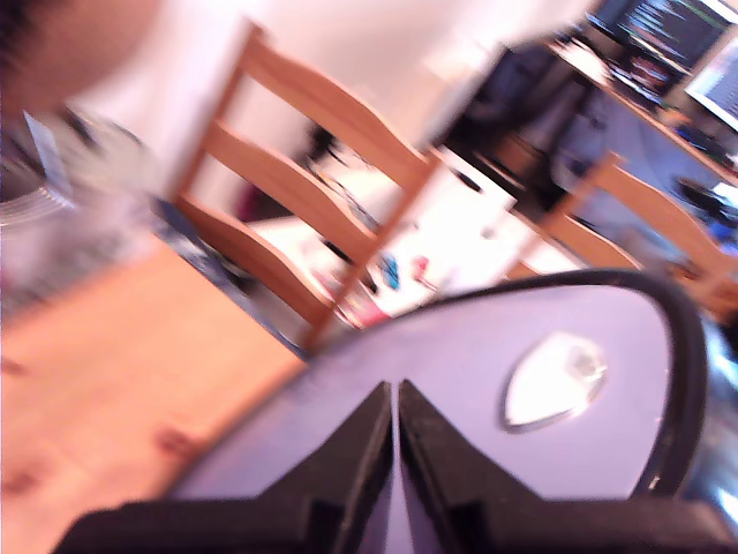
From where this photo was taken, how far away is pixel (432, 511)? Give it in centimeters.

8.5 centimeters

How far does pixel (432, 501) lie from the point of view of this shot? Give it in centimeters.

8.4 centimeters

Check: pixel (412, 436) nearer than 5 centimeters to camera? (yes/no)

no

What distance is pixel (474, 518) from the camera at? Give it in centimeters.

6.1 centimeters

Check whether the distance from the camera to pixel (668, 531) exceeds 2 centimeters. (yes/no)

yes

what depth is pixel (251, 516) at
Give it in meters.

0.056 meters

